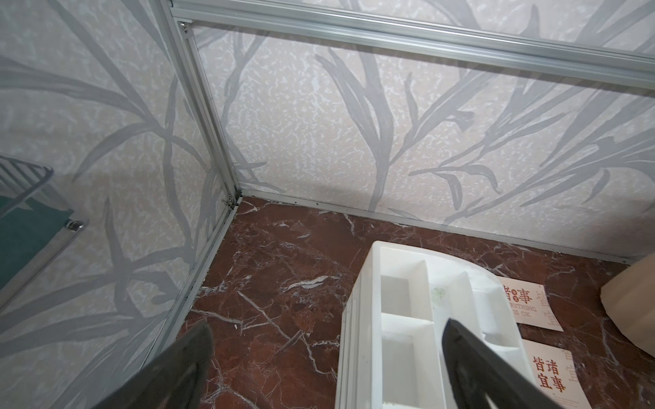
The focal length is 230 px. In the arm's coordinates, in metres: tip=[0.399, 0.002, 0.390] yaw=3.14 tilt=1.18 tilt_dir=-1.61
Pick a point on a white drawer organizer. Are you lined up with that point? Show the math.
White drawer organizer: at (417, 287)
Going straight down, the gripper lands at: (305, 392)
Gap right in the image: about 0.119 m
Gap up in the image: about 0.079 m
Image right, in the arm's axes = (cos(yaw), sin(yaw)) = (cos(3.14), sin(3.14)) = (-1.000, 0.002)
Image up, in the arm's axes = (-sin(yaw), cos(yaw)) = (-0.002, -1.000)
Move = gap right * image right + gap up * image up = 0.119 * (-1.000, 0.002) + 0.079 * (-0.002, -1.000) = (-0.119, -0.079) m
Target = tip + move = (0.399, 0.002) + (-0.119, -0.079) = (0.280, -0.077) m
Length of the move = sqrt((-0.119)^2 + (-0.079)^2) = 0.143 m
Lined up (within 0.02 m)? 0.143 >= 0.02, so no
